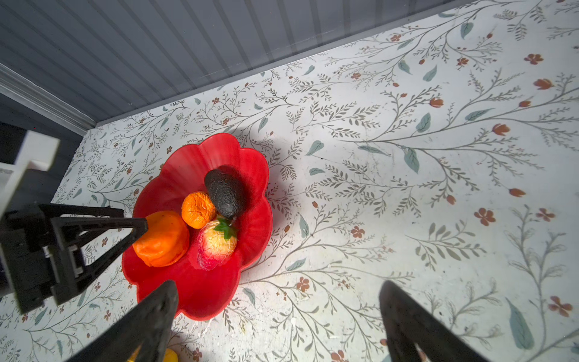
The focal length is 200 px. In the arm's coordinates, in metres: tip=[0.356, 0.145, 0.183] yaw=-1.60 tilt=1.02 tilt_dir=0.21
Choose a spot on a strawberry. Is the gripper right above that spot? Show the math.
Strawberry: pixel (218, 235)
Where the gripper would land: (329, 295)
Gap right in the picture ≈ -0.130 m
Gap up in the picture ≈ 0.065 m
Picture right, in the arm's axes = (cos(yaw), sin(yaw)) = (cos(-1.60), sin(-1.60)) = (-0.029, -1.000)
Picture up, in the arm's axes = (-sin(yaw), cos(yaw)) = (1.000, -0.029)
Move = gap right × picture right + gap up × picture up = -0.130 × (-0.029, -1.000) + 0.065 × (1.000, -0.029) = (0.069, 0.128) m
Goal = tip + move = (0.356, 0.145) + (0.069, 0.128) = (0.425, 0.273) m
Length of the move = √(0.069² + 0.128²) = 0.145 m
Lined up (within 0.02 m)? 0.145 ≥ 0.02, so no
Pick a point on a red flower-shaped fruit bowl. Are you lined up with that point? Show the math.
Red flower-shaped fruit bowl: pixel (206, 289)
Where the gripper would land: (329, 295)
Gap right in the picture ≈ -0.158 m
Gap up in the picture ≈ 0.007 m
Picture right, in the arm's axes = (cos(yaw), sin(yaw)) = (cos(-1.60), sin(-1.60)) = (-0.029, -1.000)
Picture up, in the arm's axes = (-sin(yaw), cos(yaw)) = (1.000, -0.029)
Move = gap right × picture right + gap up × picture up = -0.158 × (-0.029, -1.000) + 0.007 × (1.000, -0.029) = (0.012, 0.158) m
Goal = tip + move = (0.356, 0.145) + (0.012, 0.158) = (0.368, 0.303) m
Length of the move = √(0.012² + 0.158²) = 0.158 m
Lined up (within 0.02 m)? 0.158 ≥ 0.02, so no
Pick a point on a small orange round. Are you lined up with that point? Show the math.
Small orange round: pixel (161, 246)
Where the gripper would land: (329, 295)
Gap right in the picture ≈ -0.212 m
Gap up in the picture ≈ 0.056 m
Picture right, in the arm's axes = (cos(yaw), sin(yaw)) = (cos(-1.60), sin(-1.60)) = (-0.029, -1.000)
Picture up, in the arm's axes = (-sin(yaw), cos(yaw)) = (1.000, -0.029)
Move = gap right × picture right + gap up × picture up = -0.212 × (-0.029, -1.000) + 0.056 × (1.000, -0.029) = (0.062, 0.210) m
Goal = tip + move = (0.356, 0.145) + (0.062, 0.210) = (0.418, 0.355) m
Length of the move = √(0.062² + 0.210²) = 0.219 m
Lined up (within 0.02 m)? 0.219 ≥ 0.02, so no
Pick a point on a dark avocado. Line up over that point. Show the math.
Dark avocado: pixel (226, 189)
Where the gripper would land: (329, 295)
Gap right in the picture ≈ -0.124 m
Gap up in the picture ≈ 0.125 m
Picture right, in the arm's axes = (cos(yaw), sin(yaw)) = (cos(-1.60), sin(-1.60)) = (-0.029, -1.000)
Picture up, in the arm's axes = (-sin(yaw), cos(yaw)) = (1.000, -0.029)
Move = gap right × picture right + gap up × picture up = -0.124 × (-0.029, -1.000) + 0.125 × (1.000, -0.029) = (0.129, 0.120) m
Goal = tip + move = (0.356, 0.145) + (0.129, 0.120) = (0.485, 0.265) m
Length of the move = √(0.129² + 0.120²) = 0.176 m
Lined up already (within 0.02 m)? 0.176 ≥ 0.02, so no
